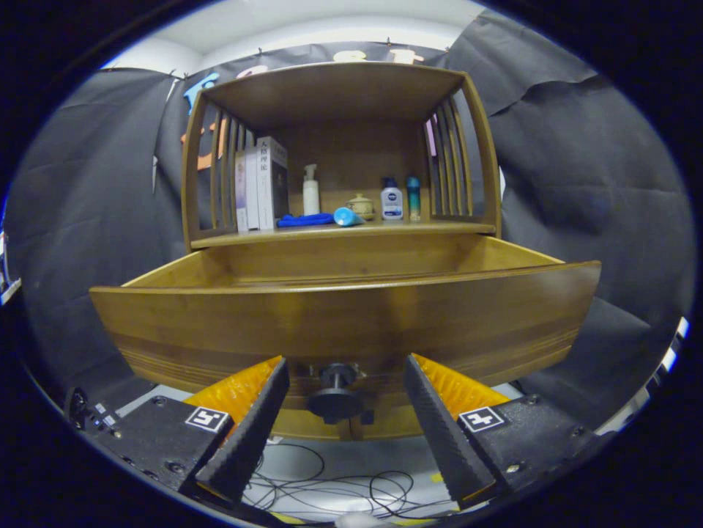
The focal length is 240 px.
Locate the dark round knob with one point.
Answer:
[336,397]

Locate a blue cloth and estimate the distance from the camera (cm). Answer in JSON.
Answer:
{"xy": [305, 219], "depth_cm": 56.9}

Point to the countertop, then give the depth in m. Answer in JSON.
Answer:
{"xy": [344, 231], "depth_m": 0.355}

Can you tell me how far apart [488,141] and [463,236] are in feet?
0.684

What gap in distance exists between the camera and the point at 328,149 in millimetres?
653

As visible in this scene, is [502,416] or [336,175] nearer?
[502,416]

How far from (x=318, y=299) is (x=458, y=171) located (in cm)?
50.1

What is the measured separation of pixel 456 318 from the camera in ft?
0.455

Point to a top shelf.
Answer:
(334, 88)

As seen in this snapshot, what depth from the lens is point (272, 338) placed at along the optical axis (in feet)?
0.446

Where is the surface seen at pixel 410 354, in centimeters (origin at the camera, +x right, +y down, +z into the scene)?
(3.8, 6.6, 14.1)

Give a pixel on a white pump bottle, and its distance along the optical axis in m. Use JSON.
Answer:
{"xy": [311, 191], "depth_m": 0.641}

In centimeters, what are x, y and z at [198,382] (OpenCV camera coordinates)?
(-12.7, 11.0, 14.5)

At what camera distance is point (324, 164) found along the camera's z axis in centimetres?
66.4

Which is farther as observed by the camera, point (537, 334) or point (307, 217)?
point (307, 217)

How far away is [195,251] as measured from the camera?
361mm

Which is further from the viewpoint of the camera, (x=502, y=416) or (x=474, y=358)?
(x=474, y=358)

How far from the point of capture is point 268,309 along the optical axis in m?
0.131

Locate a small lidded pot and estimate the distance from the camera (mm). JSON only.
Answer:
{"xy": [361, 206], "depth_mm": 624}

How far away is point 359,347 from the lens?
14.0 centimetres

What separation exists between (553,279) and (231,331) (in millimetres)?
237

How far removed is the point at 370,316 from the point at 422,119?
744 millimetres

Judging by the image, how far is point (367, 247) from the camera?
1.324 feet
